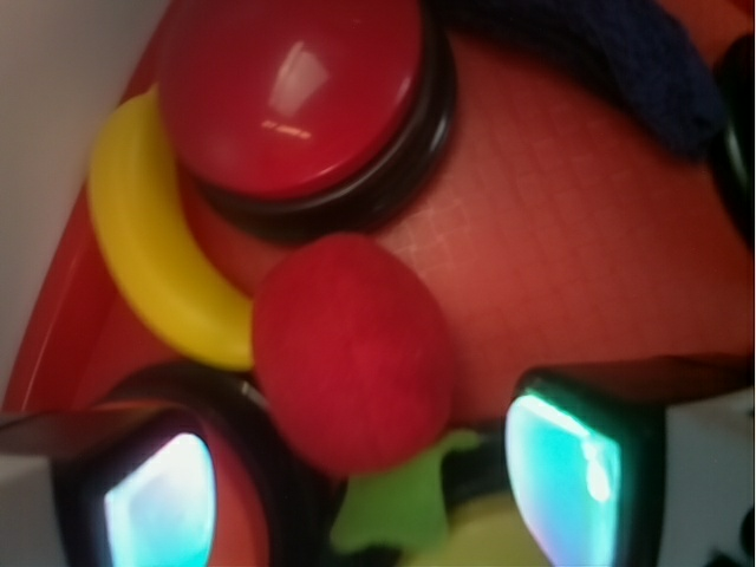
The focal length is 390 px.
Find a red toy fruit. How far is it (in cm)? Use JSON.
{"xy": [352, 351], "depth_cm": 7.5}
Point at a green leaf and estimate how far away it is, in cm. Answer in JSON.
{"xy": [408, 502], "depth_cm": 8.1}
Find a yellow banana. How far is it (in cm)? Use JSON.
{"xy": [147, 248], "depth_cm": 10.5}
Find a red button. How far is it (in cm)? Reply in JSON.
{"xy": [288, 95], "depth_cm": 9.1}
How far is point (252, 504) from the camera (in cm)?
9.3
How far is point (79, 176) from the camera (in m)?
0.124
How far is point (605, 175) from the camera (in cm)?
10.7
